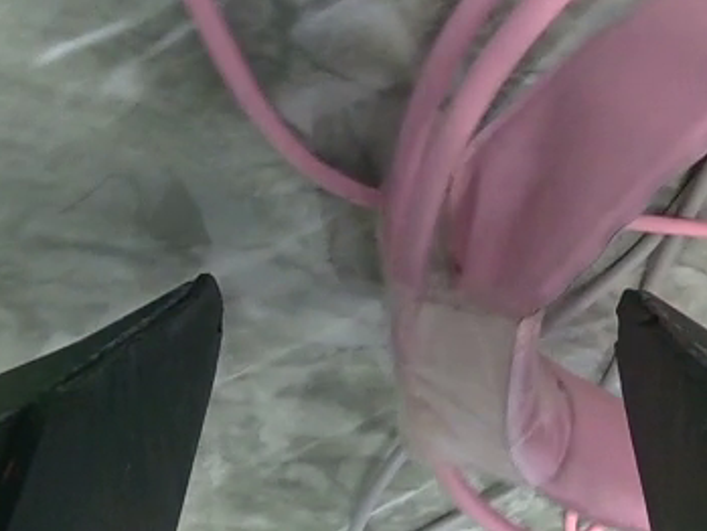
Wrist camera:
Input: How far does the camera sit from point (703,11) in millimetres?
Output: 120 mm.
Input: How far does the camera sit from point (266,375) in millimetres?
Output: 187 mm.
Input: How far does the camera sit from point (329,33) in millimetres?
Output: 137 mm.
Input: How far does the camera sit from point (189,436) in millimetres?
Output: 138 mm.
